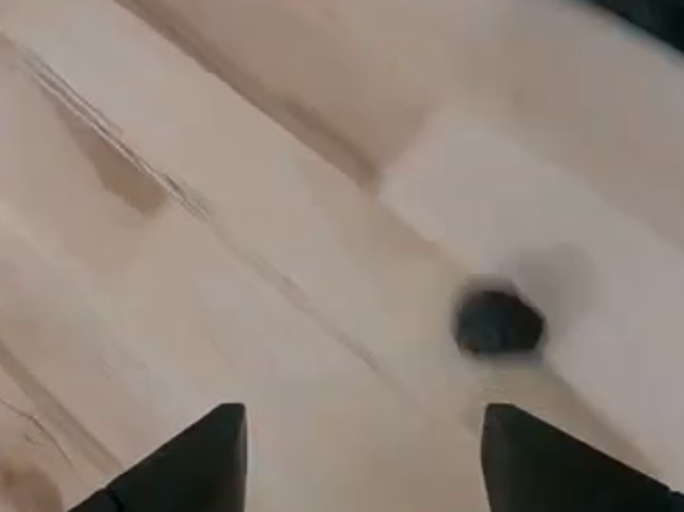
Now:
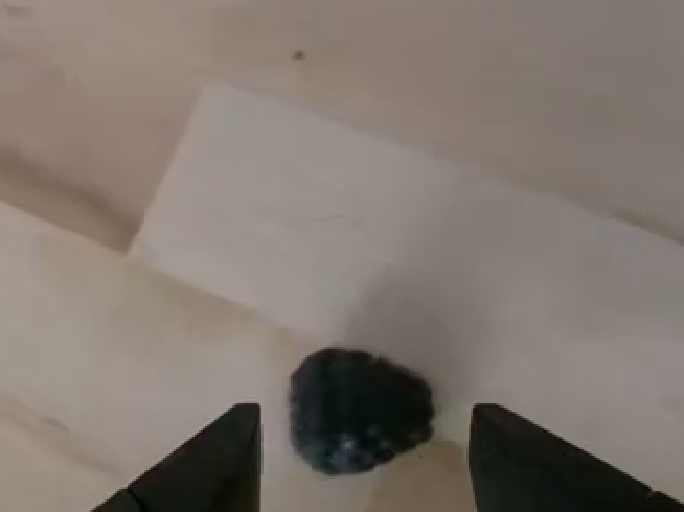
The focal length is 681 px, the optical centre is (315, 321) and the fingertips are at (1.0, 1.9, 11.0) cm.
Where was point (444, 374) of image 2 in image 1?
[555, 321]
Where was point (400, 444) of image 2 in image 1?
[522, 345]
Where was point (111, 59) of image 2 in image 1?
[389, 63]
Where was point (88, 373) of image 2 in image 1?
[322, 259]
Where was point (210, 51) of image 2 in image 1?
[457, 79]
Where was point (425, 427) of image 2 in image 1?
[537, 346]
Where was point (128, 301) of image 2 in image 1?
[355, 220]
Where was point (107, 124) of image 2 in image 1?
[374, 103]
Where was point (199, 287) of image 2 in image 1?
[409, 224]
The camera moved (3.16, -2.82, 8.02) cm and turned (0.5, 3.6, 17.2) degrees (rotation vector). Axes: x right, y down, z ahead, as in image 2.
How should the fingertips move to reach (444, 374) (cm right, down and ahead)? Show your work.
Match in image 1: (555, 321)
Lens distortion: small
Corrected for the turn = (555, 321) rotated by (-0.5, -3.6, -17.2) degrees = (499, 264)
Parallax in y = 264 - 374 = -110 px
Pixels from centre = 264 - 321 = -57 px
Depth = (focal length × move down - pixels from centre × move ahead) / parallax = (681 × (-2.82) - (-57) × 8.02) / (-110) = (-1920.42 - (-457.14)) / (-110) = -1463.28 / (-110) = 13.3 cm
Right of the camera = (x - centre x) × depth / focal length = (444 - 315) × 13.3 / 681 = 2.5 cm
Down from the camera = (y - centre y) × depth / focal length = (374 - 321) × 13.3 / 681 = 1.0 cm
From the fingertips = (right, down, depth) - fingertips = (2.5, 1.0, 13.3) - (1.0, 1.9, 11.0) = (1.5, -0.9, 2.3) cm
Between the fingers? no
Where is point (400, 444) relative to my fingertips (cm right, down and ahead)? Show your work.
Match in image 1: (522, 345)
Lens distortion: small
Corrected for the turn = (522, 345) rotated by (-0.5, -3.6, -17.2) degrees = (475, 295)
Parallax in y = 295 - 444 = -149 px
Pixels from centre = 295 - 321 = -26 px
Depth = (focal length × move down - pixels from centre × move ahead) / parallax = (681 × (-2.82) - (-26) × 8.02) / (-149) = (-1920.42 - (-208.52)) / (-149) = -1711.9 / (-149) = 11.5 cm
Right of the camera = (x - centre x) × depth / focal length = (400 - 315) × 11.5 / 681 = 1.4 cm
Down from the camera = (y - centre y) × depth / focal length = (444 - 321) × 11.5 / 681 = 2.1 cm
From the fingertips = (right, down, depth) - fingertips = (1.4, 2.1, 11.5) - (1.0, 1.9, 11.0) = (0.4, 0.2, 0.5) cm
Between the fingers? yes
